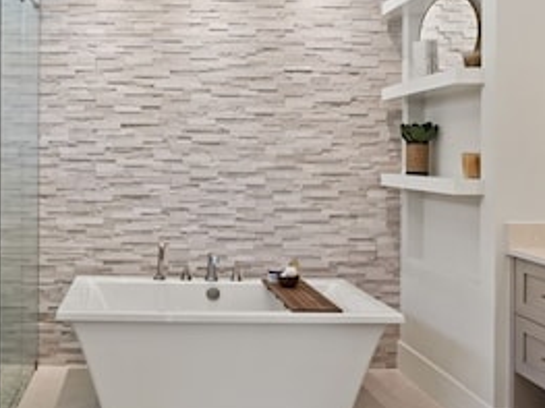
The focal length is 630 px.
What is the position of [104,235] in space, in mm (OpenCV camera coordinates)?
(-968, 180, 3541)

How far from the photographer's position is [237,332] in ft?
9.09

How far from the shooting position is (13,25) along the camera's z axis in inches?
115

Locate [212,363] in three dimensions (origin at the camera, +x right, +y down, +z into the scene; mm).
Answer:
(-276, 687, 2794)

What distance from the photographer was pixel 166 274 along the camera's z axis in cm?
360

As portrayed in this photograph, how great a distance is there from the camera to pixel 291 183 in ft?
12.3

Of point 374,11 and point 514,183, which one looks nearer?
point 514,183

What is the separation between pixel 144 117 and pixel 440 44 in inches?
62.5

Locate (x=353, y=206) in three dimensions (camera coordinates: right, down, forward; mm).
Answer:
(429, 5, 3831)

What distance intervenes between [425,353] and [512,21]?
1.72m

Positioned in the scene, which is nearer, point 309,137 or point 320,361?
point 320,361

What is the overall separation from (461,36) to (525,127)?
1.94 feet

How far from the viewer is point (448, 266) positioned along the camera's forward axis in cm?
346

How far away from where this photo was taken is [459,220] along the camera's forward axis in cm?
335

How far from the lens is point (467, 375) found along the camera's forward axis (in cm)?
320

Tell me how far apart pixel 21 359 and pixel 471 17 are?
2.79 m

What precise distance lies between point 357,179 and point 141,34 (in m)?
1.49

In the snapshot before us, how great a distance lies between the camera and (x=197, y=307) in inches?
137

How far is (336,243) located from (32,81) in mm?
1959

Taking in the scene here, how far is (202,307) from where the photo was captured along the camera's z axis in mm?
3482
